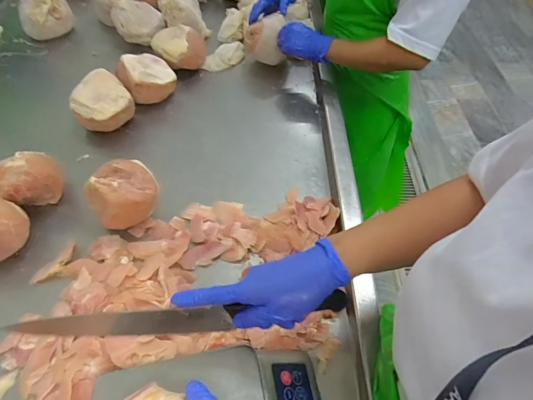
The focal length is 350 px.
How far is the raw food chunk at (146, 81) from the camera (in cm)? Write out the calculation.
Edge pixels: (116, 76), (176, 76)
Actual span ≈ 14.5 cm
Span in the image = 176 - 116 = 60 px
Depth = focal length * actual span / span in the image = 350 * 14.5 / 60 = 84.6 cm
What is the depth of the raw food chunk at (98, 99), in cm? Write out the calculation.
Edge pixels: (81, 79), (120, 127)
Actual span ≈ 13.5 cm
Span in the image = sqrt((120 - 81)^2 + (127 - 79)^2) = 62 px
Depth = focal length * actual span / span in the image = 350 * 13.5 / 62 = 76.2 cm
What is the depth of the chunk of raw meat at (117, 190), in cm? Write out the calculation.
Edge pixels: (84, 191), (159, 191)
Actual span ≈ 13.4 cm
Span in the image = 159 - 84 = 75 px
Depth = focal length * actual span / span in the image = 350 * 13.4 / 75 = 62.5 cm
